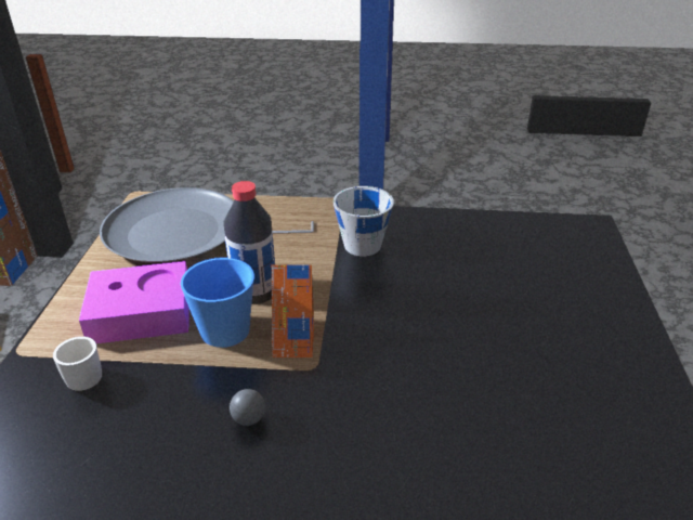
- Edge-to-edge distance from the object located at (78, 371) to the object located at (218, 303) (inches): 4.6
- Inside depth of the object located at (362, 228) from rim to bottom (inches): 3.2
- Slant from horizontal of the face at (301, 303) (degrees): 54
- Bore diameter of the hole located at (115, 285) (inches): 0.8
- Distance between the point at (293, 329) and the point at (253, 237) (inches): 5.2
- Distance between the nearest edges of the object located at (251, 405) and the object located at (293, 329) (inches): 3.3
